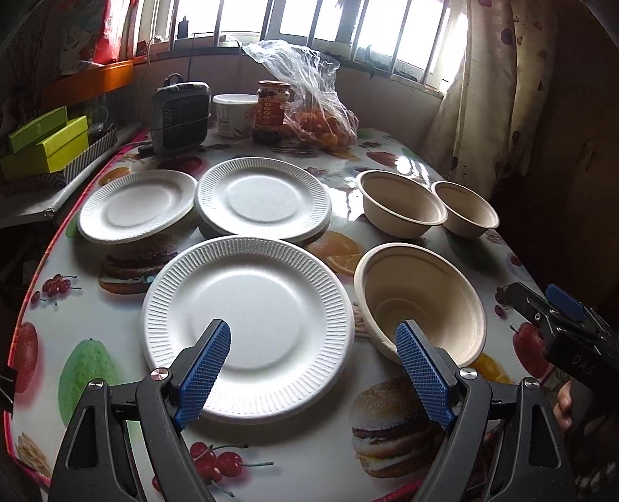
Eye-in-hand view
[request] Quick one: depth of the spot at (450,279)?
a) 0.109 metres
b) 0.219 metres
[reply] b) 0.219 metres
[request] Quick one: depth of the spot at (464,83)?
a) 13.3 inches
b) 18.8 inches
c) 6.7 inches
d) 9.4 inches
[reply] b) 18.8 inches
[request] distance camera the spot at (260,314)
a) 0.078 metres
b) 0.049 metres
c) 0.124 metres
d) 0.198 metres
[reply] d) 0.198 metres
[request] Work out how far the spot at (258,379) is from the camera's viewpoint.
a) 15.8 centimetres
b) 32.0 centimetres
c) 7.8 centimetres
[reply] a) 15.8 centimetres
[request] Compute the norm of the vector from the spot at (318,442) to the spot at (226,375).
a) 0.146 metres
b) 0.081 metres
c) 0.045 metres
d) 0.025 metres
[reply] b) 0.081 metres
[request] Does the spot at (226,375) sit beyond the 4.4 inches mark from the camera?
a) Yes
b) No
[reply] a) Yes
